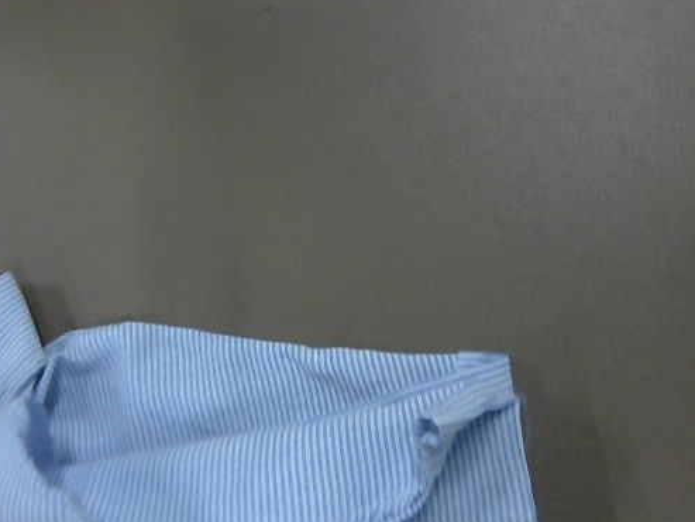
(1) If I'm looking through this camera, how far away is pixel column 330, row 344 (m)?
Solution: Approx. 0.260m.
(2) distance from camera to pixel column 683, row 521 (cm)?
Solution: Approx. 22.0cm.
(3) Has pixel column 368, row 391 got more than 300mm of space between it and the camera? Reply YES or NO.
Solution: NO.
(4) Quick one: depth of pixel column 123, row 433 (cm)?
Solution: Approx. 27.1cm.
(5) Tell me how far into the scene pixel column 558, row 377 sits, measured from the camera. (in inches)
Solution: Approx. 9.4in.
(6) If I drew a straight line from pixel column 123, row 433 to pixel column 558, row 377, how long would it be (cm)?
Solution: Approx. 17.4cm.
